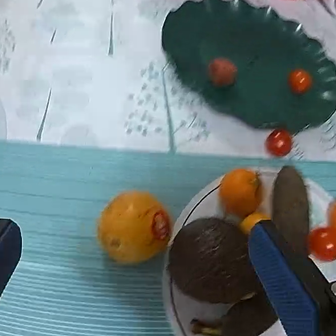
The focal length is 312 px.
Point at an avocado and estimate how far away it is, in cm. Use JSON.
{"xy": [208, 259], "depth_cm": 18.1}
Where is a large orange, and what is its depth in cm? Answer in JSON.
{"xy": [133, 226], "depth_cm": 19.6}
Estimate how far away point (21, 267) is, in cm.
22.1
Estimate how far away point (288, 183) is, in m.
0.213
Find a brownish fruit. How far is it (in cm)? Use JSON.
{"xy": [221, 72], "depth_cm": 31.9}
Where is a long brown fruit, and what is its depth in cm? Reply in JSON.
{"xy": [289, 201], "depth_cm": 20.5}
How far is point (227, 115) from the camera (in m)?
0.321
